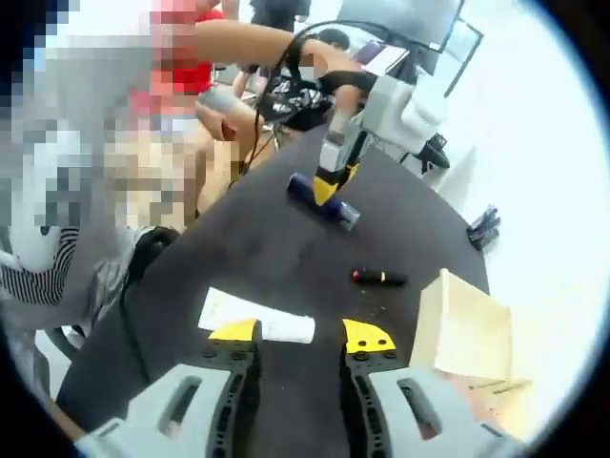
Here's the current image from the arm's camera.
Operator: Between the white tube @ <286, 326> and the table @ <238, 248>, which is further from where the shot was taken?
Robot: the table
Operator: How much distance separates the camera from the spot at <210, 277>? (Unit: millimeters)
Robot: 203 millimeters
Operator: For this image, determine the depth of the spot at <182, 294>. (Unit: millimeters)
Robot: 179 millimeters
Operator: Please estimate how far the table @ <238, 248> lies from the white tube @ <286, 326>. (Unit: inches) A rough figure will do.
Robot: 4 inches
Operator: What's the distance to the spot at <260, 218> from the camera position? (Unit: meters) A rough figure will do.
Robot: 0.27 meters
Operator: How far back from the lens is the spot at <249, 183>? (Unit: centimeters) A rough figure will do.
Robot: 30 centimeters
